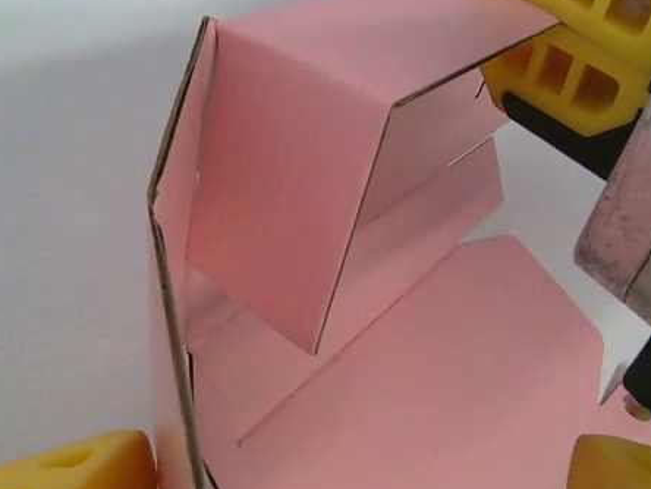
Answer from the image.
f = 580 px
Input: fingertips to the paper box at <456, 410> under 6 cm? Reply YES or NO.
Output: NO
